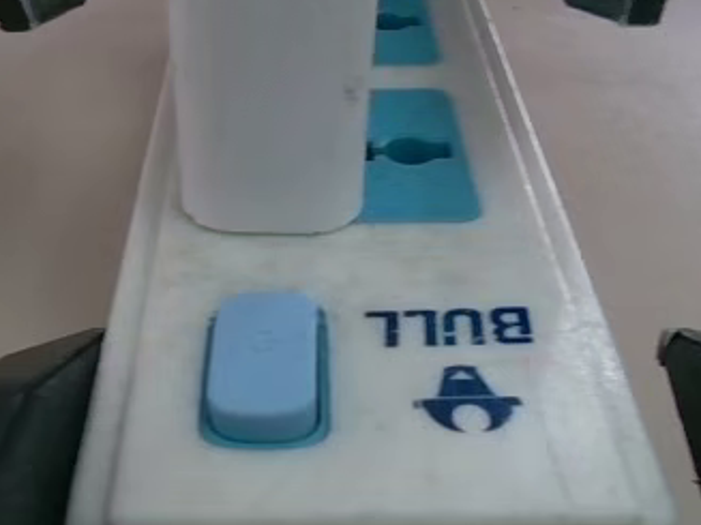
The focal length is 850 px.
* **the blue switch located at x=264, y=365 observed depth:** 3.3 inches
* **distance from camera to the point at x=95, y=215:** 6.1 inches
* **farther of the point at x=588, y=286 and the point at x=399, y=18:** The point at x=399, y=18
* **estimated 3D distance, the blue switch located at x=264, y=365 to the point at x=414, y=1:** 3.7 inches
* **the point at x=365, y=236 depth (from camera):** 4.2 inches
